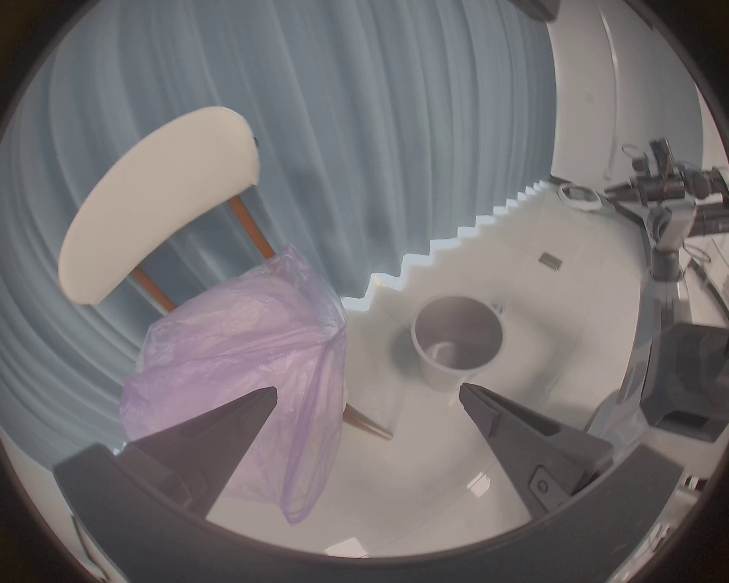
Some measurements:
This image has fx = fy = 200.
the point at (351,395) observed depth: 0.63 meters
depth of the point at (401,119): 0.55 meters
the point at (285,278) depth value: 0.35 meters
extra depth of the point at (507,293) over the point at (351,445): 0.22 meters
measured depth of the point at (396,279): 0.96 meters
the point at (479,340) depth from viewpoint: 0.51 meters
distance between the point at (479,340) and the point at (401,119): 0.77 meters
